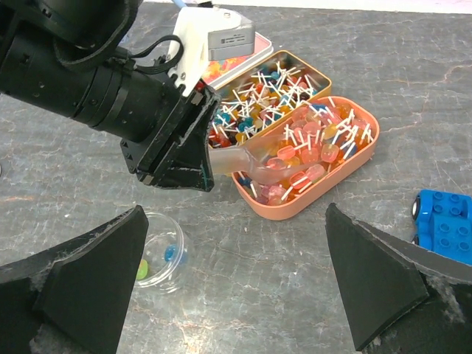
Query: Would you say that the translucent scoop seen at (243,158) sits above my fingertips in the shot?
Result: yes
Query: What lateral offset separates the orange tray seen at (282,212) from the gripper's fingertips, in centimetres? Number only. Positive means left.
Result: -5.1
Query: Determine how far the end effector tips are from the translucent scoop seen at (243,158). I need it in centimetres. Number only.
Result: 21.7
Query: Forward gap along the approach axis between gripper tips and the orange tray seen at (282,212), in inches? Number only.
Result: 4.7
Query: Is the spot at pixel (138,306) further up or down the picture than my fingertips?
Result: down
